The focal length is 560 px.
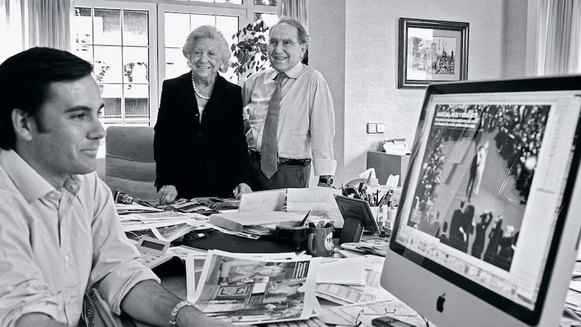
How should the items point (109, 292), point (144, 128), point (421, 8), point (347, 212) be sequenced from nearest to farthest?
point (109, 292) → point (347, 212) → point (144, 128) → point (421, 8)

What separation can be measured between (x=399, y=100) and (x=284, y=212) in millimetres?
3336

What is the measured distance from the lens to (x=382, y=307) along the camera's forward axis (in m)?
1.14

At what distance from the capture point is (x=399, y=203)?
3.50ft

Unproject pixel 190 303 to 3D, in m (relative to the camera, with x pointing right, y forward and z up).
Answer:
(-0.20, 1.14, -0.28)

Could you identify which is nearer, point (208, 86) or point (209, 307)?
point (209, 307)

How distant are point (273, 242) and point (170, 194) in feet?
3.55

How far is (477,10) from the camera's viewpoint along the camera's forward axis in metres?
5.41

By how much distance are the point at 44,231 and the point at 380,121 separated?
4.10m

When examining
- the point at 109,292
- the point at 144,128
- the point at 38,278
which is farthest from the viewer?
the point at 144,128

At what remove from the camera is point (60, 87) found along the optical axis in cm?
111

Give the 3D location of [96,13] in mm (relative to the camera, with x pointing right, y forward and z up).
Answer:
(-2016, 5801, 1557)

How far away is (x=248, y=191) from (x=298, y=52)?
962 millimetres

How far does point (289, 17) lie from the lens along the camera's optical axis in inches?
124

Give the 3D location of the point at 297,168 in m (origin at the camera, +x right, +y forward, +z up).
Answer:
(0.04, 3.14, -0.03)

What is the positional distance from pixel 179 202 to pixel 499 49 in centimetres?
425

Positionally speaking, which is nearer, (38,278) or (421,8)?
(38,278)

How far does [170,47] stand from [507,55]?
3508 mm

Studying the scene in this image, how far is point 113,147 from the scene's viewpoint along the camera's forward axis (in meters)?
3.43

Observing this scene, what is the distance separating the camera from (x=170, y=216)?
2068 millimetres

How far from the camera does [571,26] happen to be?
5.17 metres

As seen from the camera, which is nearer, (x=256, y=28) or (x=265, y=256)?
(x=265, y=256)

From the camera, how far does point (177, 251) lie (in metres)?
1.55
